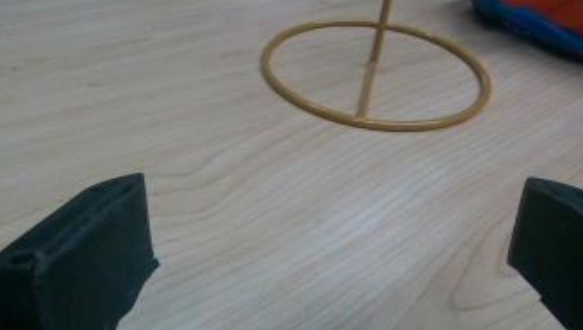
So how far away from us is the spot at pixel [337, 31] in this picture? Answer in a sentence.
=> The range from the camera to the spot at pixel [337, 31] is 13.0 in.
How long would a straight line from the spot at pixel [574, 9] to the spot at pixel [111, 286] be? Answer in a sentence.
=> The spot at pixel [574, 9] and the spot at pixel [111, 286] are 13.8 in apart.
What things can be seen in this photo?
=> There are two dark gripper fingers, a yellow ring-shaped stand with an upright rod, and part of a blue and orange object on a wood-grain surface.
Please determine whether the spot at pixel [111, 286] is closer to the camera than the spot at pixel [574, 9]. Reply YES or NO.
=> YES
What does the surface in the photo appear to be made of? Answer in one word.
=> Wood
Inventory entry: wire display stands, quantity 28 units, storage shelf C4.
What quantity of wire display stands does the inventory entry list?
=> 28 units
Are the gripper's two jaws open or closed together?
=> The gripper's jaws are open, with a wide gap between them.
